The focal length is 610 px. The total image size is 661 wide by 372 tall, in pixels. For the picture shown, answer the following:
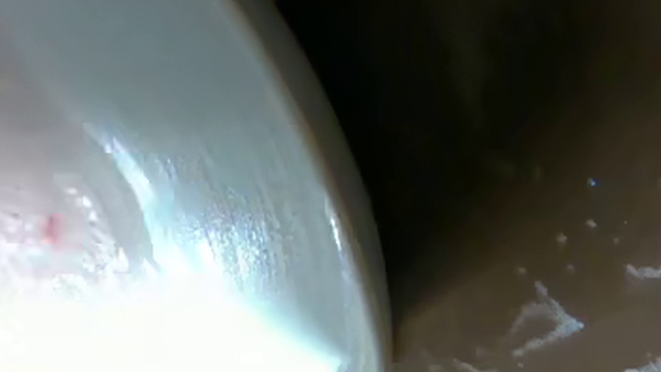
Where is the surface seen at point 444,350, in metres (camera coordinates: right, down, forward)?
(0.019, 0.028, 0.100)

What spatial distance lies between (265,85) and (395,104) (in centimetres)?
2.0

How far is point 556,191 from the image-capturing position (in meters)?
0.079

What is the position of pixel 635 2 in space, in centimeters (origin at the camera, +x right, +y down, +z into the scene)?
(3.4, -2.0, 6.6)

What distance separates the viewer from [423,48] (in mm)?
79

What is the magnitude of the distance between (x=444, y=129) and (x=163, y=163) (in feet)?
0.164

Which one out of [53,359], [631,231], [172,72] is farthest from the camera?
[53,359]

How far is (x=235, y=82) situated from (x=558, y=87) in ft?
0.151

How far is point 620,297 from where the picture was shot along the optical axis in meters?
0.082

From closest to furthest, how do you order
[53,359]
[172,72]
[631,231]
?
[631,231], [172,72], [53,359]

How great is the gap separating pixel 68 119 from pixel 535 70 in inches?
3.15

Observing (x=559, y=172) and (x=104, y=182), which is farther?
(x=104, y=182)

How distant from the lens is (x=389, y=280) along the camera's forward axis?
9.9 centimetres

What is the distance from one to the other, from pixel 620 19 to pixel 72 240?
10.6 centimetres

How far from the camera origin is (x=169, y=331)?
125mm

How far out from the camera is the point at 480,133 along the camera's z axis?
0.265 ft

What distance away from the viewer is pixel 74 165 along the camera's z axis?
116 mm

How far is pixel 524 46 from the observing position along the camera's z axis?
0.073 meters

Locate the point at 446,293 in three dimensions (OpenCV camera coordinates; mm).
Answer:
(18, 17, 95)

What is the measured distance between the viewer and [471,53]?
0.077 meters

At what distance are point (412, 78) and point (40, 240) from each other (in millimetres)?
89

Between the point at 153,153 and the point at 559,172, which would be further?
the point at 153,153

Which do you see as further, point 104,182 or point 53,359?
point 53,359
